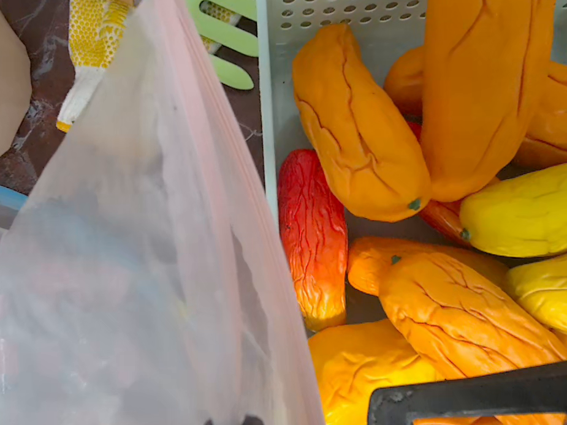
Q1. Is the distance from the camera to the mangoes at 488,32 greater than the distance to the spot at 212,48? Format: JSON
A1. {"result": false}

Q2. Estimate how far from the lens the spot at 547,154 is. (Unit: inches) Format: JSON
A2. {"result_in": 11.8}

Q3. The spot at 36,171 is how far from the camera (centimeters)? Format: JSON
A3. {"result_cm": 31.5}

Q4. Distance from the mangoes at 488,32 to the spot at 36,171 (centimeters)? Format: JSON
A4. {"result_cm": 32.4}

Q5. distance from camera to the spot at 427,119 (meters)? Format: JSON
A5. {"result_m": 0.259}

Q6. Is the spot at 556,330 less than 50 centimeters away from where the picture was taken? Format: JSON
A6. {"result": true}

